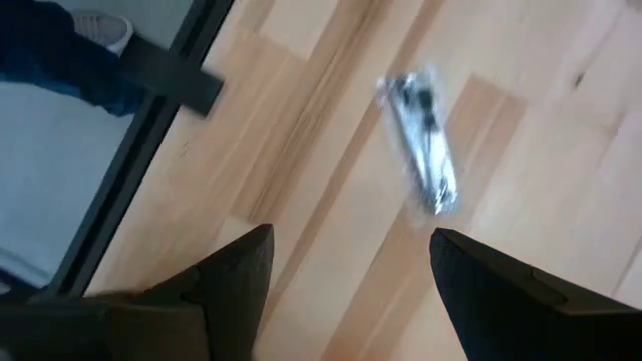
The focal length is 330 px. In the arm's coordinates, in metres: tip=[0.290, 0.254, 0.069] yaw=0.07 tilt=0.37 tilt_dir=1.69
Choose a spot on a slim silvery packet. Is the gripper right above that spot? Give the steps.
Slim silvery packet: pixel (406, 96)
Going straight down, the gripper lands at: (342, 214)
Gap right in the image ~ 0.036 m
Gap up in the image ~ 0.068 m
Image right, in the arm's axes = (cos(yaw), sin(yaw)) = (cos(0.07), sin(0.07)) = (0.998, 0.070)
Image up, in the arm's axes = (-sin(yaw), cos(yaw)) = (-0.070, 0.998)
Move = gap right * image right + gap up * image up = 0.036 * (0.998, 0.070) + 0.068 * (-0.070, 0.998) = (0.031, 0.070) m
New position = tip + move = (0.290, 0.254) + (0.031, 0.070) = (0.321, 0.324) m
Distance to move = sqrt(0.031**2 + 0.070**2) = 0.077 m
Lined up (within 0.02 m)? 0.077 >= 0.02, so no
